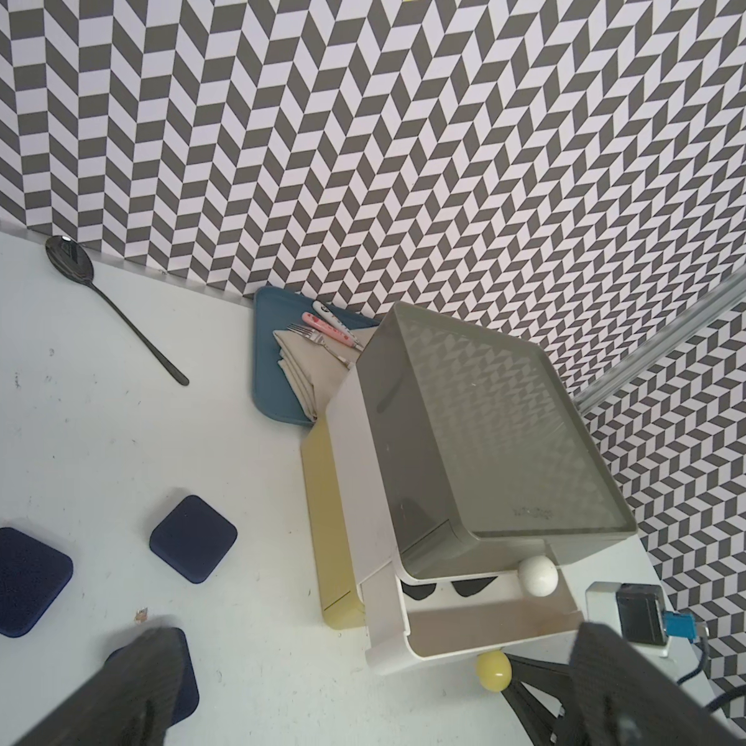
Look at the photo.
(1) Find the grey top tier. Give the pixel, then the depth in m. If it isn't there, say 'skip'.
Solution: column 498, row 438, 0.336 m
